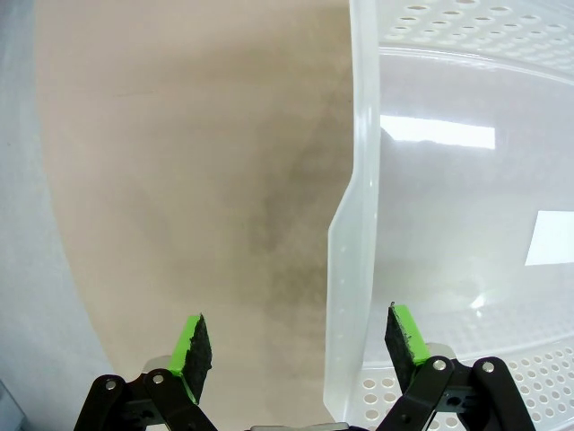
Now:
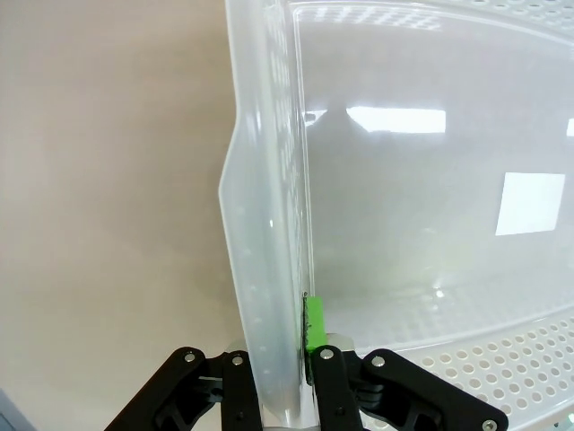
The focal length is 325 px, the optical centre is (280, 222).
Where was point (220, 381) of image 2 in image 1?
on the gripper
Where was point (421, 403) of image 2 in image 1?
on the gripper
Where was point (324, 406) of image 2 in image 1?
on the gripper
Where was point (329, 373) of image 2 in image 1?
on the gripper
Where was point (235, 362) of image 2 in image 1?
on the gripper
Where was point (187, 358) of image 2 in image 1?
on the gripper
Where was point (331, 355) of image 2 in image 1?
on the gripper
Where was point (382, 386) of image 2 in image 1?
on the gripper
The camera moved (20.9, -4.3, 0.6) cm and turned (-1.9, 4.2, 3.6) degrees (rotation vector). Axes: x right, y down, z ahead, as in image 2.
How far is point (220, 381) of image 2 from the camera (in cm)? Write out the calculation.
In image 1: it moves with the camera, so can't triangulate
Depth by eye ≈ 9.6 cm
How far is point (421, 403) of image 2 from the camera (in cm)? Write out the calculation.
In image 1: it moves with the camera, so can't triangulate
Depth by eye ≈ 7.7 cm
